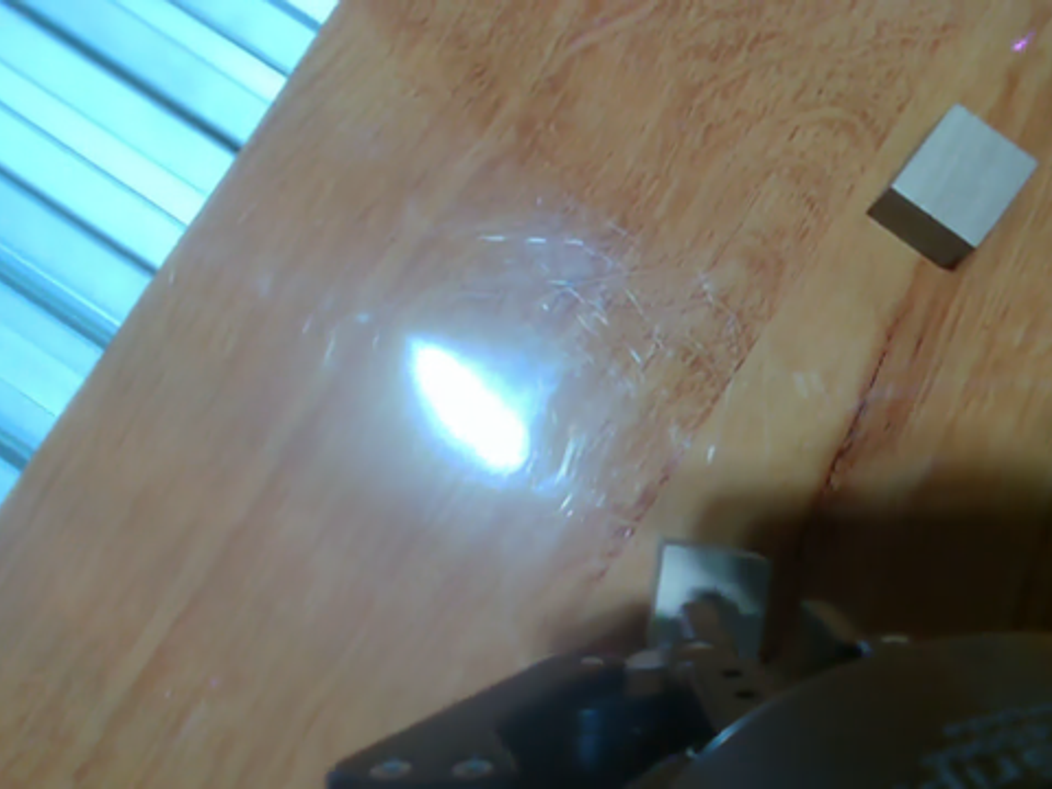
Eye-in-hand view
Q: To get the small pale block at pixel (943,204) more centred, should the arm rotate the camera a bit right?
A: Yes.
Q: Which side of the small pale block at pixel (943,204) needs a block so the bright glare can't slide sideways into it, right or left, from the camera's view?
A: Left.
